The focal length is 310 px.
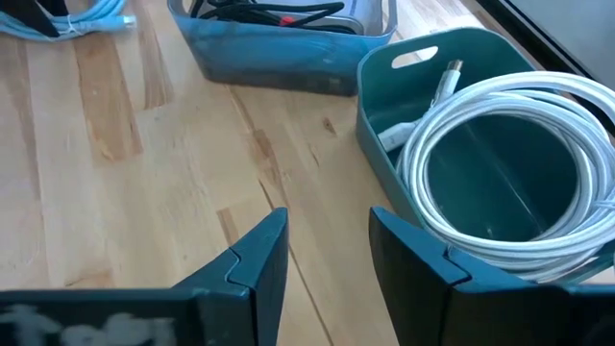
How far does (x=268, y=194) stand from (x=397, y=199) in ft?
0.35

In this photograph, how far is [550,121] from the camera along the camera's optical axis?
21.8cm

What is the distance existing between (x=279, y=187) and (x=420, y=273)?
8.22 inches

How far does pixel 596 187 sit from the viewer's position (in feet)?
0.65

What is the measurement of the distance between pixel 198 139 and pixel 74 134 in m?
0.12

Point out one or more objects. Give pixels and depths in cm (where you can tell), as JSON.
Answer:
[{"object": "white cable coil", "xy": [510, 183]}, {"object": "teal plastic bin", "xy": [413, 58], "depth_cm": 28.1}]

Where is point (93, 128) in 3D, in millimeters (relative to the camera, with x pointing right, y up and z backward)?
(-201, 41, -292)

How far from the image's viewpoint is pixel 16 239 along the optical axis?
0.796 ft

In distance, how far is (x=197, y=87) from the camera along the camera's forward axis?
321 mm

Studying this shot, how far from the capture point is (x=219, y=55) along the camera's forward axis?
0.28m

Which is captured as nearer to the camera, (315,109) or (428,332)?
(428,332)

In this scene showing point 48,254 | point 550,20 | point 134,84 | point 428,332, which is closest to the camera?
point 428,332

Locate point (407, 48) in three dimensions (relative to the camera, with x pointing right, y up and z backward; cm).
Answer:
(8.5, 10.3, -25.8)

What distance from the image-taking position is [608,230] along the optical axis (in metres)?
0.18

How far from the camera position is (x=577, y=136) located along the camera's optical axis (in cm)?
20.5

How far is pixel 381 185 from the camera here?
28.3 centimetres

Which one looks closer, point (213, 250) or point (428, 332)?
point (428, 332)

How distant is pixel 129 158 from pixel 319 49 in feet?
0.64
